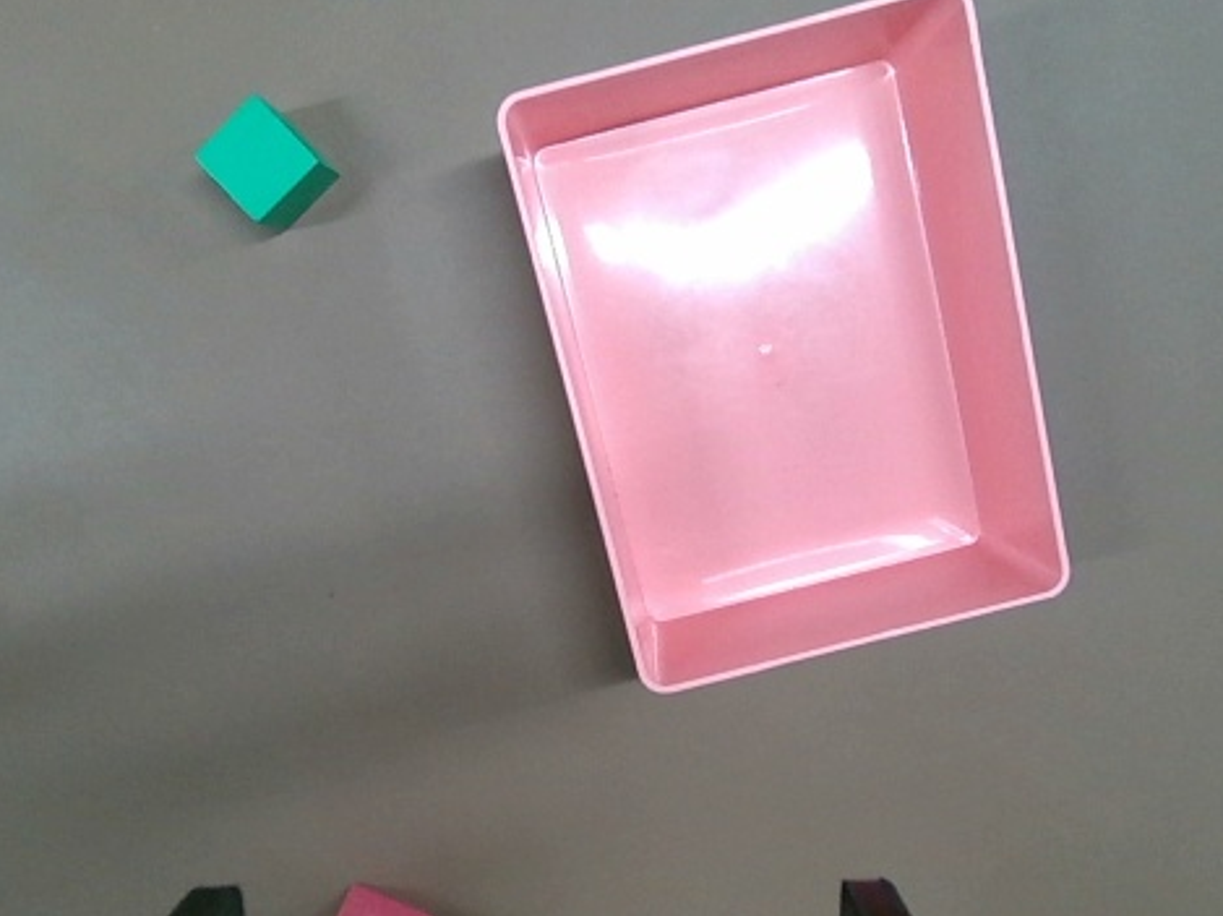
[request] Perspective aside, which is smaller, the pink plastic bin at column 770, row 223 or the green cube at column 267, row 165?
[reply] The green cube.
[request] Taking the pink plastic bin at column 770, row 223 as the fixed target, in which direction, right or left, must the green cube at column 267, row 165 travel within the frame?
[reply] Right.
